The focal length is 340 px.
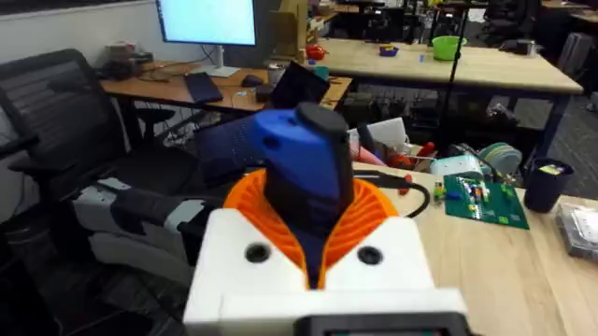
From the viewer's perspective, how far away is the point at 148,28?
2585mm

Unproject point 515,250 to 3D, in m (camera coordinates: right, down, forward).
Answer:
(0.401, 0.166, 0.646)

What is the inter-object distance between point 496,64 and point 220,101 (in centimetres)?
182.8

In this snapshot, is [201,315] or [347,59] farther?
[347,59]

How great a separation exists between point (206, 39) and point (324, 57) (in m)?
0.833

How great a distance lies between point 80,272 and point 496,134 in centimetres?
251.0

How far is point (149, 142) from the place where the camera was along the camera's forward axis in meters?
2.056

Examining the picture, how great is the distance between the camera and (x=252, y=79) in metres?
1.854

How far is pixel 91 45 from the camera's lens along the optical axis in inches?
85.75

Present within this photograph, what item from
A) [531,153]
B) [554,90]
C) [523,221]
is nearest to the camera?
[523,221]

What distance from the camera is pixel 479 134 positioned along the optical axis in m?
2.203

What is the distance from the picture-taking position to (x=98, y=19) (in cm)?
220.5

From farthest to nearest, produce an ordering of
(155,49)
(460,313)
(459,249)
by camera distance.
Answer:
(155,49) > (459,249) > (460,313)

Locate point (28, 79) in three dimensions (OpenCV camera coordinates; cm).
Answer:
(-119.6, -36.4, 148.6)

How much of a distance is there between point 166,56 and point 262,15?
1.072 meters

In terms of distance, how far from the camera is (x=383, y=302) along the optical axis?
11.3 centimetres

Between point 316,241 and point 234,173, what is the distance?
0.792 m

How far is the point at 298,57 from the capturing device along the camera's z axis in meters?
2.294

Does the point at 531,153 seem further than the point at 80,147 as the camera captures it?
Yes

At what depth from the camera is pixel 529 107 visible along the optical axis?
12.021 ft

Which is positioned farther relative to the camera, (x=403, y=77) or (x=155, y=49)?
(x=155, y=49)

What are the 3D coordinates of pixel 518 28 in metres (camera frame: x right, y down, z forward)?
(3.415, -2.146, 5.418)

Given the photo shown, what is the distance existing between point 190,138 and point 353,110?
153.6 centimetres
